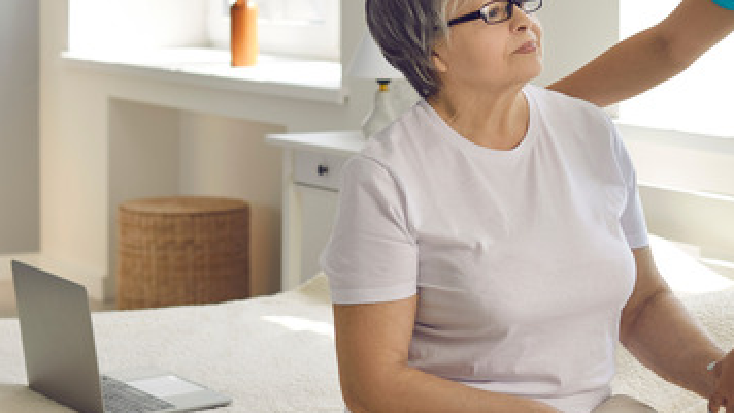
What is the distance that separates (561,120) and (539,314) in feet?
0.84

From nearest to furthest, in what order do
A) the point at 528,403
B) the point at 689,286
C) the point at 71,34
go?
the point at 528,403
the point at 689,286
the point at 71,34

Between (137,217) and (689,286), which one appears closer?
(689,286)

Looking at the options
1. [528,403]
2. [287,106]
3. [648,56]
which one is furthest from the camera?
[287,106]

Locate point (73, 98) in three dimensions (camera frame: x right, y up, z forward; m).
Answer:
(-0.99, 0.37, 5.65)

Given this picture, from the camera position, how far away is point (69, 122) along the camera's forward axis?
5.70m

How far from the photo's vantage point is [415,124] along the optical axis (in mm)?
1884

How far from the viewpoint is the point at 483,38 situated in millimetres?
1855

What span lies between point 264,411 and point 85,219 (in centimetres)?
347

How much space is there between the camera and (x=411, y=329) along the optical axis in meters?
1.79

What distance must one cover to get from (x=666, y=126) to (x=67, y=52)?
2854mm

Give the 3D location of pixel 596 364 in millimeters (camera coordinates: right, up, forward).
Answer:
(267, -183, 1924)

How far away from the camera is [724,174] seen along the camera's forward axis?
320cm

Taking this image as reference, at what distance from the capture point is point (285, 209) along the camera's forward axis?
394 centimetres

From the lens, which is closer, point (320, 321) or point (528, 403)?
point (528, 403)

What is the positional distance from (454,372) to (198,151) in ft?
12.7

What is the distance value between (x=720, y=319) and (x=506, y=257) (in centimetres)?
68

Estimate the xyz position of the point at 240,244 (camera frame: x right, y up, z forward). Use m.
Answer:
(-0.38, -0.11, 4.95)

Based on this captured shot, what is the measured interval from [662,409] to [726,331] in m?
0.19

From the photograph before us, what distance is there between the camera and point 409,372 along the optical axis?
1786 millimetres

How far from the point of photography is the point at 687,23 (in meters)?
2.28

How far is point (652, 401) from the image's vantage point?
2270 mm
